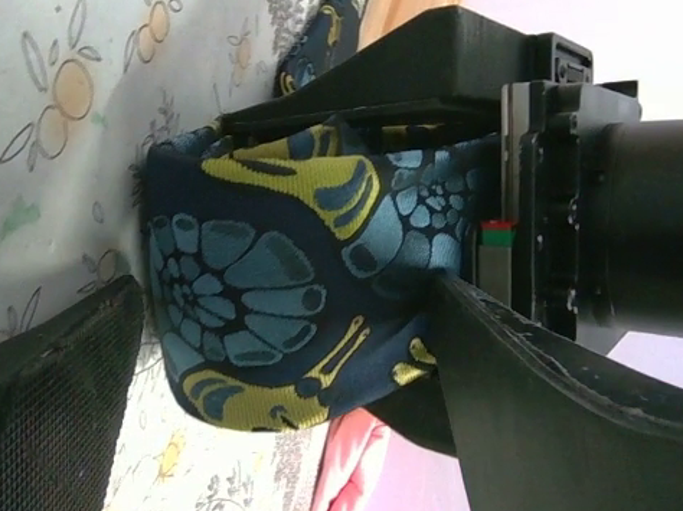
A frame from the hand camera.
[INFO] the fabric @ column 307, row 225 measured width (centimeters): 7.2
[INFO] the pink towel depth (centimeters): 58.3
